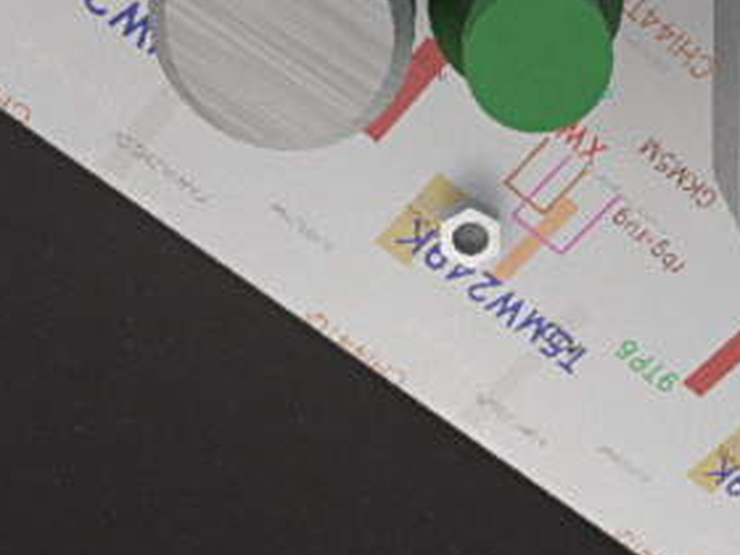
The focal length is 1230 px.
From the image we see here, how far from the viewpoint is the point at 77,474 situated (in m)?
1.372

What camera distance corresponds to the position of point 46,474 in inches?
54.10

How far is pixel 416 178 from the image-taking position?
16.10 inches

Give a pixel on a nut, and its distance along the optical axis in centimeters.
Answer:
(461,215), 40.3 centimeters

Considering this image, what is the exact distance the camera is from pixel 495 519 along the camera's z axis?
1.379 m

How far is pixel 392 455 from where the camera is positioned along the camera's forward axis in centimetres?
134.4

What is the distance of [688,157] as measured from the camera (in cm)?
40.0
